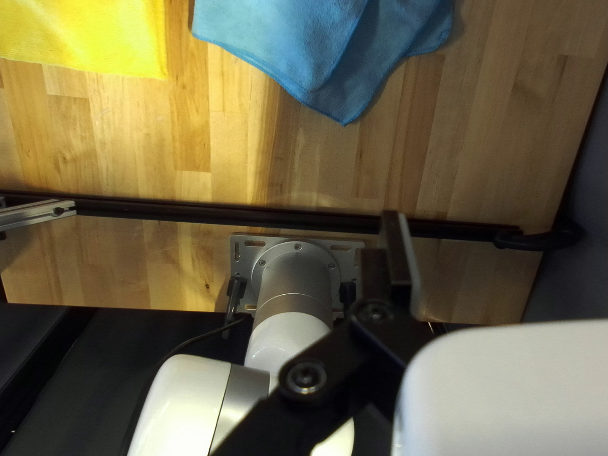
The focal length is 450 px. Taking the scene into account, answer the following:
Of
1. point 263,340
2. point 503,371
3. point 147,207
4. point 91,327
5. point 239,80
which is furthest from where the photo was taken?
point 91,327

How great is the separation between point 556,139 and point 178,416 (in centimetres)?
54.1

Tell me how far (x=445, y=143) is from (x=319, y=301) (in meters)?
0.259

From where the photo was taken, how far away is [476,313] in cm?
67.1

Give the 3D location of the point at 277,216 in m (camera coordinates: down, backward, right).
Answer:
(-0.015, -0.594, -0.034)

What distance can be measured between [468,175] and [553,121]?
124 millimetres

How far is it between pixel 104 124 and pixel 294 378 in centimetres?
54.5

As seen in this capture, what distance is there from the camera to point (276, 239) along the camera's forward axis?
2.000ft

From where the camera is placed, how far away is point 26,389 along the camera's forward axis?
855 millimetres

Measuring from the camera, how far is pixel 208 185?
58.8 centimetres

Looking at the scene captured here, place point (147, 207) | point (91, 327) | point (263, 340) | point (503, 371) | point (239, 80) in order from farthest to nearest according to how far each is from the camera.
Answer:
point (91, 327) > point (147, 207) > point (239, 80) > point (263, 340) > point (503, 371)

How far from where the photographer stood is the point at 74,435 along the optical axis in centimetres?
80.8

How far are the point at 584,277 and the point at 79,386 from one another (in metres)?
0.903

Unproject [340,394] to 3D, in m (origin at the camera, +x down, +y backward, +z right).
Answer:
(0.035, -0.094, 0.008)

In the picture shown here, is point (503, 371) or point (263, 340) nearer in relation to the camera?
point (503, 371)

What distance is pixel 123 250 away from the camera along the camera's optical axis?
627 millimetres

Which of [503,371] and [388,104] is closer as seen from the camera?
[503,371]

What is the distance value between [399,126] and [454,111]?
0.072 meters

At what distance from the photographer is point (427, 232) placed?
601 millimetres

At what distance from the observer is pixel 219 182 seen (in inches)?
23.07

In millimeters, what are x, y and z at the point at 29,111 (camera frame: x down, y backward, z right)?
(-136, -552, -319)

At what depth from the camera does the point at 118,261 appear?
633mm

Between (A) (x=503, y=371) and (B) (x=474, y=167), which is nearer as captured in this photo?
(A) (x=503, y=371)
